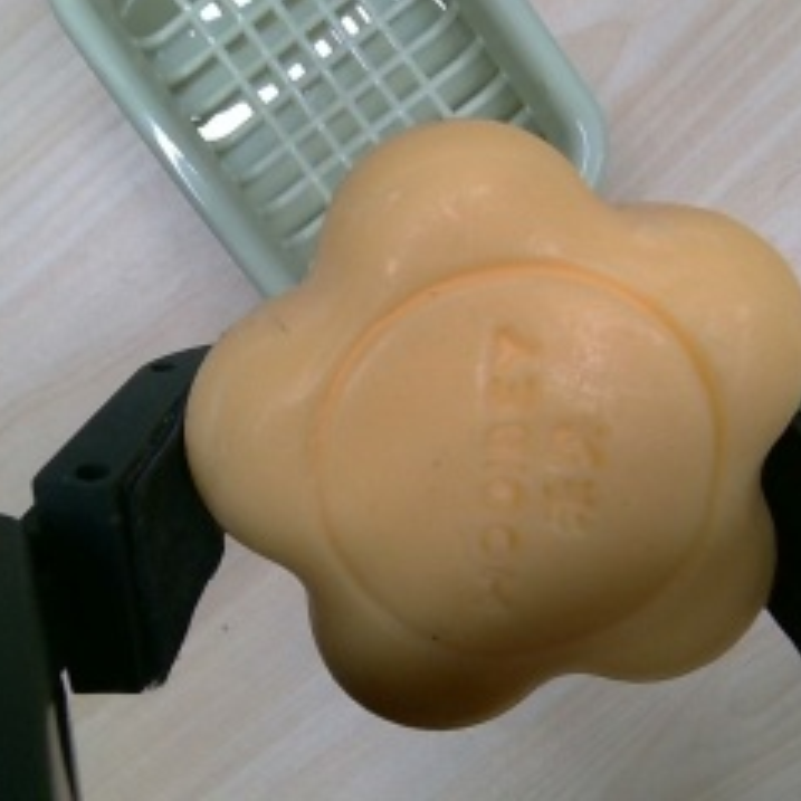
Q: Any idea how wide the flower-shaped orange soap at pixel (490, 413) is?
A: approx. 2.6 inches
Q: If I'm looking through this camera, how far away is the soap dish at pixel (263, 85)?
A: approx. 7.2 inches
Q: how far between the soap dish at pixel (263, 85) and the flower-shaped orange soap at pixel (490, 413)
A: approx. 5.8 inches
